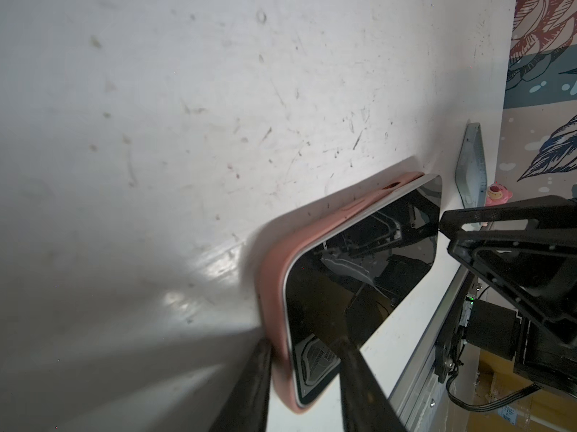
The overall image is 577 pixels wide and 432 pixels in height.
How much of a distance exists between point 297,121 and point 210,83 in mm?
33

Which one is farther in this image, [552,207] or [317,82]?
[552,207]

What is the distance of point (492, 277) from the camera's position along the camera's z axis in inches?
5.88

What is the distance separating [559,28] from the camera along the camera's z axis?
382 millimetres

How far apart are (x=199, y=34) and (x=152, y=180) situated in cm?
3.7

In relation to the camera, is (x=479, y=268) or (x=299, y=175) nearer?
(x=299, y=175)

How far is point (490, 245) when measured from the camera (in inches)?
5.57

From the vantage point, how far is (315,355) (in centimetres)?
10.1

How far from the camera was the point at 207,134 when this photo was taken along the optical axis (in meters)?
0.07

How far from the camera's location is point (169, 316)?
0.07 m

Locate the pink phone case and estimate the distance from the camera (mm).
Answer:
(272, 292), 86 mm

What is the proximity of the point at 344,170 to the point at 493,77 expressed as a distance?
38.6 centimetres

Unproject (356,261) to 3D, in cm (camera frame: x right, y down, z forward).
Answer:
(3.2, 2.0, 11.2)

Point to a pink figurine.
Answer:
(499, 193)

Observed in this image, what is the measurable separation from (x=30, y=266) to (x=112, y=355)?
0.03m

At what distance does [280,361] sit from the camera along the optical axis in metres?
0.09

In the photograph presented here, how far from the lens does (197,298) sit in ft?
0.25

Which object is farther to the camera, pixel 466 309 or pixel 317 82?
pixel 466 309

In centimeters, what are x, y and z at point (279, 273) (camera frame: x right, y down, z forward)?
(-0.3, 1.8, 8.4)
